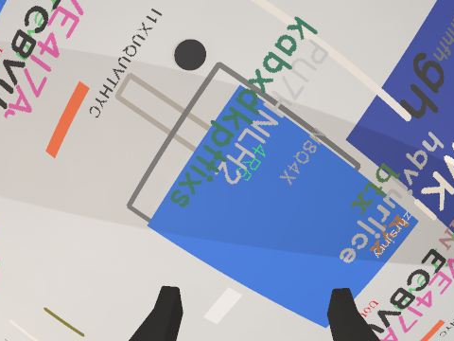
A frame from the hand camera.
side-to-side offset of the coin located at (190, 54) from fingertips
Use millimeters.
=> Left 44 mm
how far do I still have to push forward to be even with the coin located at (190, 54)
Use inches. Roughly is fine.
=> 4 in
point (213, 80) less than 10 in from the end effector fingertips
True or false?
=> True
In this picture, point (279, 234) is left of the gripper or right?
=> Right
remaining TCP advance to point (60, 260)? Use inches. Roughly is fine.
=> 3 in
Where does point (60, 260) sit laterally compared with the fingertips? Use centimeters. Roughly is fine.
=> Left 17 cm
